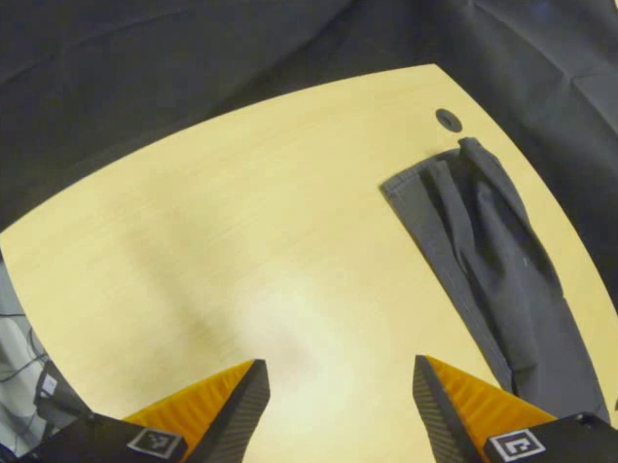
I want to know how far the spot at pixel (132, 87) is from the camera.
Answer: ~68.3 centimeters
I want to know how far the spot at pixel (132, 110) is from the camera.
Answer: ~76.1 centimeters
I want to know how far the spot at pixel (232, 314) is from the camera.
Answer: ~29.3 centimeters
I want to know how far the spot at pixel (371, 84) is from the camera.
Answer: ~49.3 centimeters
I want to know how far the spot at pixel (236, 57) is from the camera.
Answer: ~82.7 centimeters
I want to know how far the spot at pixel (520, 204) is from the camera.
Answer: ~35.5 centimeters
